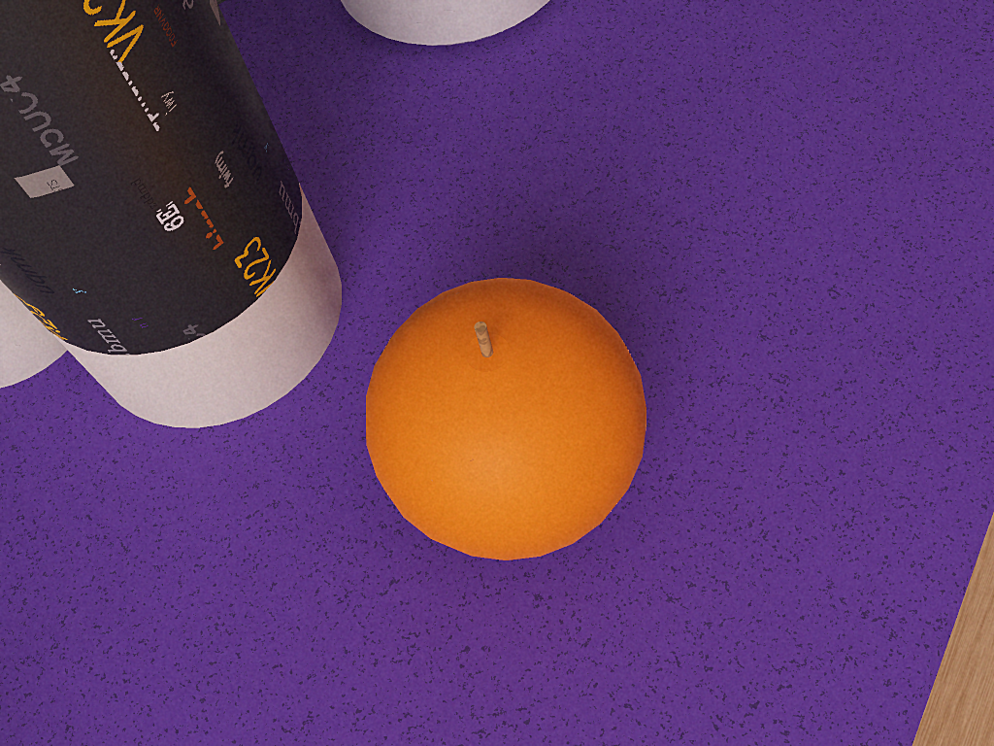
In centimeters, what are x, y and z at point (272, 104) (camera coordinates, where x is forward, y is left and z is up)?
(34.7, 7.5, 8.9)

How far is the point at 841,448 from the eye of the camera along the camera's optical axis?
10.27 inches

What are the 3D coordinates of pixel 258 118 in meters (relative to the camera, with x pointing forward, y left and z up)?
(0.241, 0.055, 0.059)

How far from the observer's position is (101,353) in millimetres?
256

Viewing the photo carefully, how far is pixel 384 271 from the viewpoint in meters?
0.307

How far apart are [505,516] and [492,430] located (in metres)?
0.019

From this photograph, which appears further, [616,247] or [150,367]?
[616,247]

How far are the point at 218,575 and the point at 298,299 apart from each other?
74 millimetres

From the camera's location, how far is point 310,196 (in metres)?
0.325

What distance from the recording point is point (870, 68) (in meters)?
0.321

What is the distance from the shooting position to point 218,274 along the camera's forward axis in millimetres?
242

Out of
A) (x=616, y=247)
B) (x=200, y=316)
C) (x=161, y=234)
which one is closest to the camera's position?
(x=161, y=234)

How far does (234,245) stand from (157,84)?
4.8cm

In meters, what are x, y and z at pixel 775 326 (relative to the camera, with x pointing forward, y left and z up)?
(0.280, -0.075, 0.012)

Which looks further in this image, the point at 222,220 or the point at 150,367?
the point at 150,367

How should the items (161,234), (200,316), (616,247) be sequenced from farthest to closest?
(616,247)
(200,316)
(161,234)

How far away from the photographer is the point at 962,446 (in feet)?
0.843

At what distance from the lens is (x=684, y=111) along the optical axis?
322 mm

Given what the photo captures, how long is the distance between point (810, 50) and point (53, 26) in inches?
9.18

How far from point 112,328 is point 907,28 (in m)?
0.253

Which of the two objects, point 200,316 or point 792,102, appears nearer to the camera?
point 200,316

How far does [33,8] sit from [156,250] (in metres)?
0.063

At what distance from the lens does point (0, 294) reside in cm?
27.9
